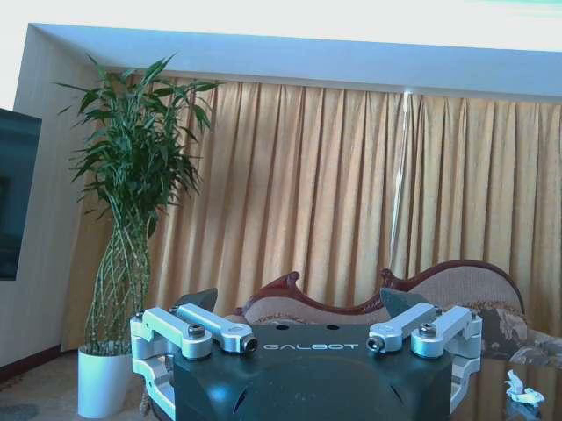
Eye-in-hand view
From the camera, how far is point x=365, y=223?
2.63 meters.
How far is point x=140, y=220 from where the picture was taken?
2.07 meters.
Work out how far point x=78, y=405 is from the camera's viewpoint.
1.92 meters.
